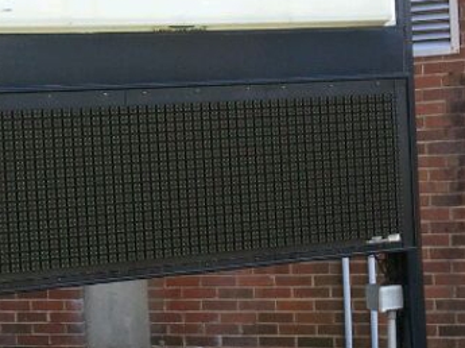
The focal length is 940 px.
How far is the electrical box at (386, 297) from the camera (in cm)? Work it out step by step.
Opposite edges: (366, 298), (403, 298)
Actual span ≈ 20.2 cm
Apparent span = 403 − 366 = 37 px
Distance = focal length × actual span / apparent span = 940 × 20.2 / 37 = 513.2 cm
